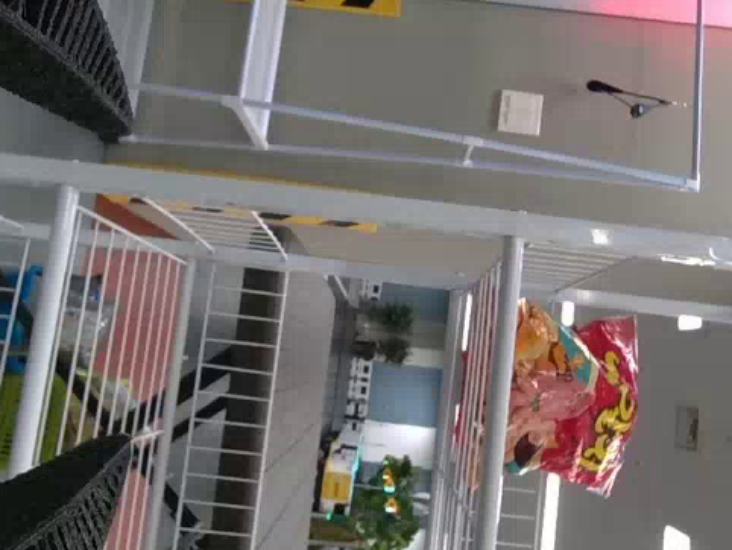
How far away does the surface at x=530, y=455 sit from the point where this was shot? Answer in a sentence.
The surface at x=530, y=455 lies at roughly 0.52 m from the camera.
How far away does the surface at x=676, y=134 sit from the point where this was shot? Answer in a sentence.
The surface at x=676, y=134 lies at roughly 1.66 m from the camera.
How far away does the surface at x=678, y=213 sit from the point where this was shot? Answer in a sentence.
The surface at x=678, y=213 lies at roughly 1.62 m from the camera.
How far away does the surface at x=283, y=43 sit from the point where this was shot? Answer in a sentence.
The surface at x=283, y=43 lies at roughly 1.74 m from the camera.
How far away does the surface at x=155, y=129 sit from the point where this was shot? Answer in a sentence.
The surface at x=155, y=129 lies at roughly 1.70 m from the camera.
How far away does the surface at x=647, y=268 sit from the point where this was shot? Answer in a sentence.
The surface at x=647, y=268 lies at roughly 1.83 m from the camera.
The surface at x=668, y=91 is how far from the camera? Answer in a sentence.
The surface at x=668, y=91 sits 1.68 m from the camera.
